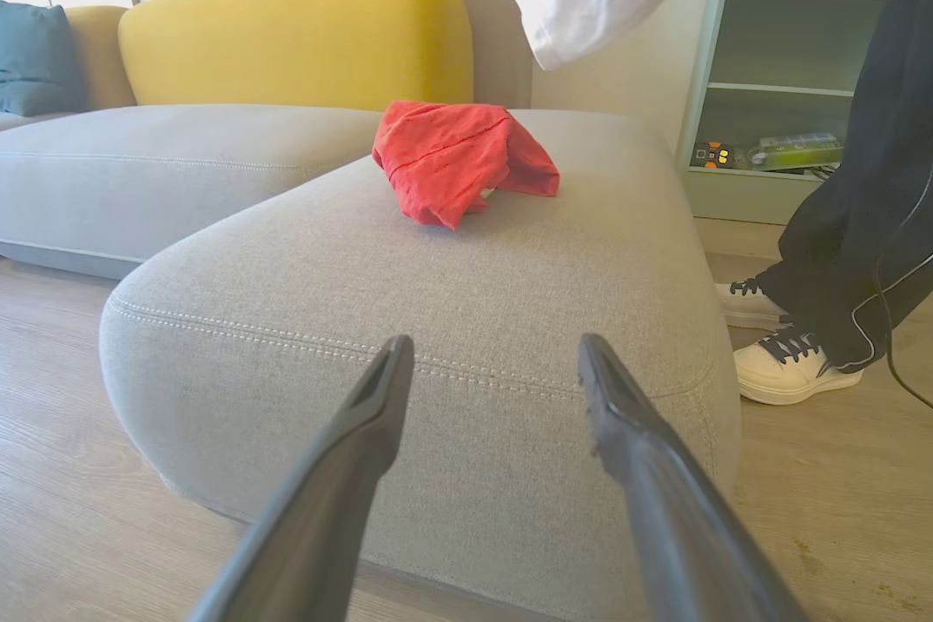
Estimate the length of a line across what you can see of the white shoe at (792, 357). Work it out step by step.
Physical size ≈ 12.5 cm
Opposite edges: (784, 328), (805, 398)
Size in the image = √((805 - 784)² + (398 - 328)²) = 73 px
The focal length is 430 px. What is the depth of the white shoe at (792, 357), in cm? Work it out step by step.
Depth = focal length × physical size / size in the image = 430 × 12.5 / 73 = 73.6 cm
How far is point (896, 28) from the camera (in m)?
0.461
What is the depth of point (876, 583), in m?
0.471
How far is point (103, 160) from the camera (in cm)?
79.5
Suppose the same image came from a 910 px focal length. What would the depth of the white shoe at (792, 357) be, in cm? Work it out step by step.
Depth = focal length × physical size / size in the image = 910 × 12.5 / 73 = 155.8 cm
